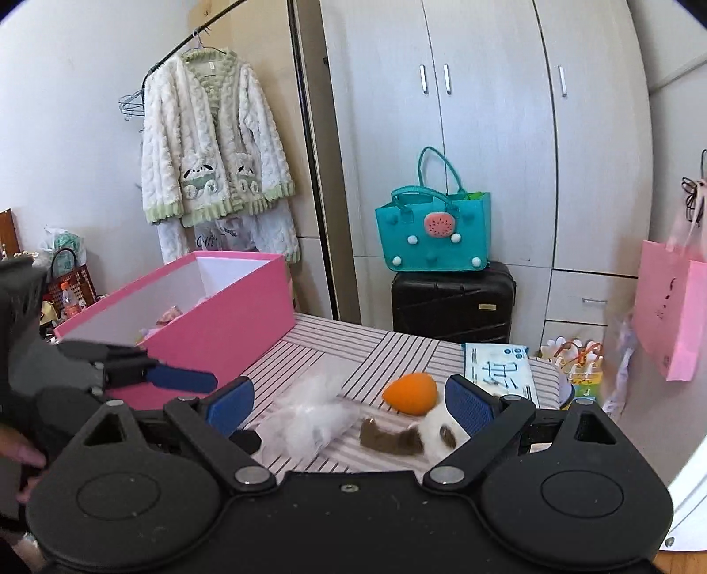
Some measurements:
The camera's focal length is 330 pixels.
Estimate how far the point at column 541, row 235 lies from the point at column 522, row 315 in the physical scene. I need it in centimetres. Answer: 29.0 cm
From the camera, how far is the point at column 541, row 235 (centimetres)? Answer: 87.7 cm
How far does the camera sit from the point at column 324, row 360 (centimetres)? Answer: 39.7 cm
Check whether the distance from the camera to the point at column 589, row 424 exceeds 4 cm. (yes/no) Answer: yes
